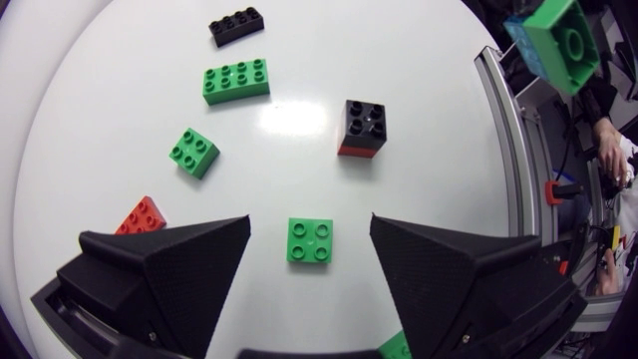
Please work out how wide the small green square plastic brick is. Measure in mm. 32 mm
